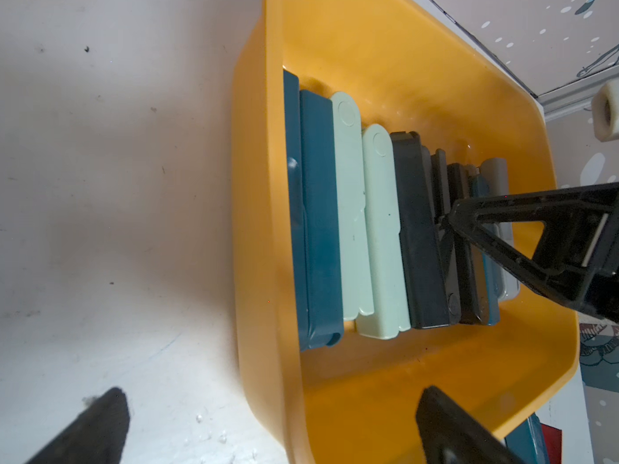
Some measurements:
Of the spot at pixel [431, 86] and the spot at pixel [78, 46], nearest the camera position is the spot at pixel [78, 46].
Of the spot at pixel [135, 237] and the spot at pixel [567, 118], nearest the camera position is the spot at pixel [135, 237].
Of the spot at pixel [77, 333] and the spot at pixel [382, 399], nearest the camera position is the spot at pixel [77, 333].
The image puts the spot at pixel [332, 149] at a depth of 18.3 centimeters.
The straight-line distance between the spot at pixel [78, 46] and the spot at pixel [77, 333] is 12.6 centimeters.
